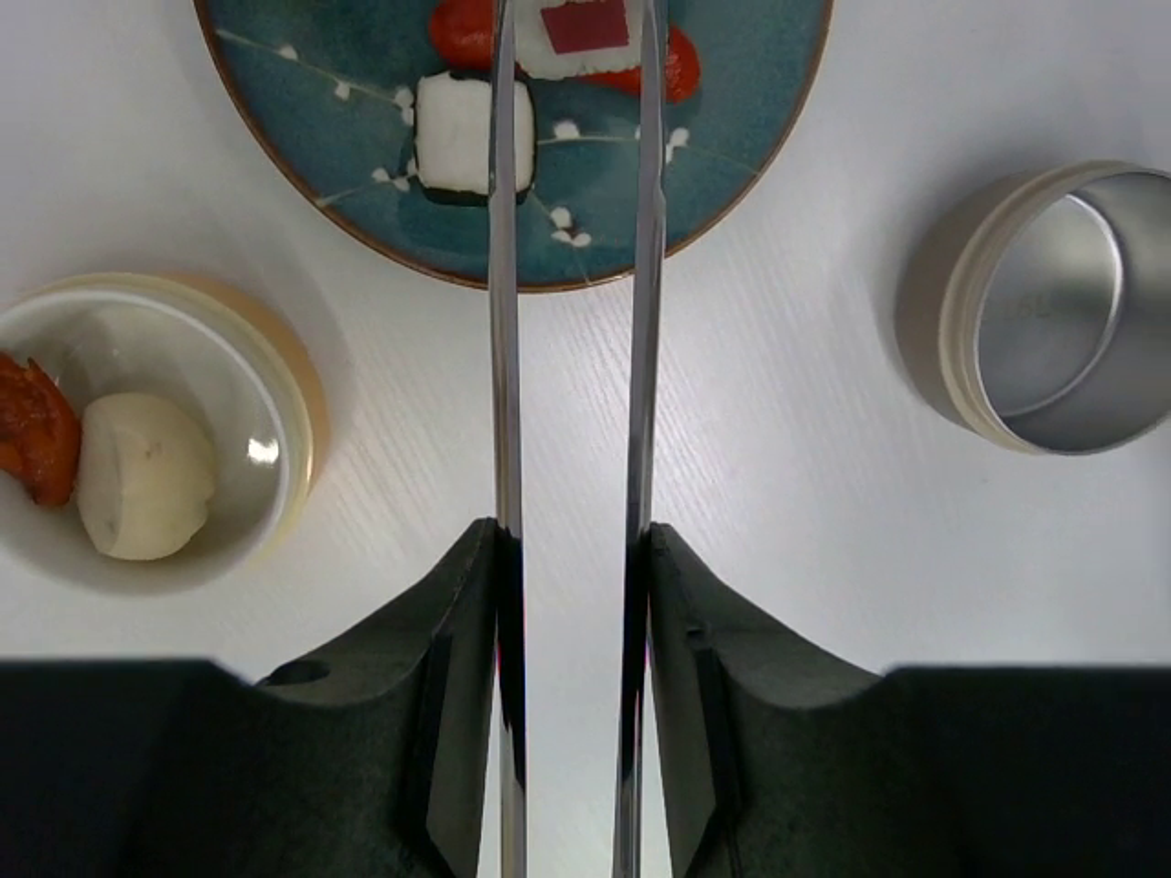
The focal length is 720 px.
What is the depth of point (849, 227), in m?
0.303
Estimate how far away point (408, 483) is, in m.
0.310
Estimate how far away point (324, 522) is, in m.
0.310
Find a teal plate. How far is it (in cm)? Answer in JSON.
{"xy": [749, 163], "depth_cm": 26.3}
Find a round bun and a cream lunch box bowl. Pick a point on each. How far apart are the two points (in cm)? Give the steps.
Round bun: pixel (143, 474), depth ≈ 23.3 cm
Cream lunch box bowl: pixel (279, 394), depth ≈ 24.3 cm
Difference across the image ≈ 4.9 cm
Depth difference = 24.3 − 23.3 = 1.0 cm
Straight-line distance = √(difference across the image² + depth difference²) = √(4.9² + 1.0²) = 5.0 cm
